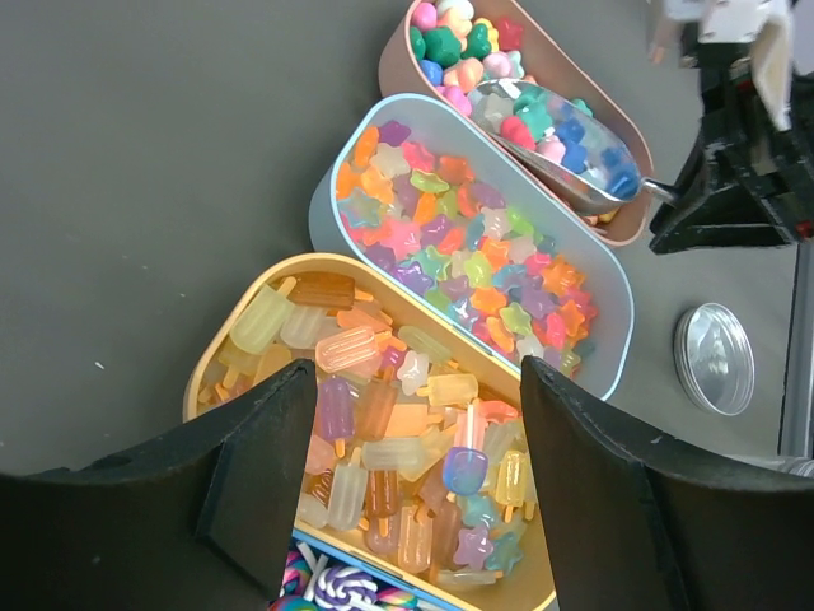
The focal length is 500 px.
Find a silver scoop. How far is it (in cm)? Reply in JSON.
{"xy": [492, 98], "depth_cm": 29.1}
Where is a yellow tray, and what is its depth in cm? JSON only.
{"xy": [527, 591], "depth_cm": 22.9}
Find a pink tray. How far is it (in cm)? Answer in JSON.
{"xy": [555, 70], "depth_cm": 31.9}
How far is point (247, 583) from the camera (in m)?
0.093
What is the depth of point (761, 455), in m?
0.402
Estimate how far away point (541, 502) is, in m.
0.126
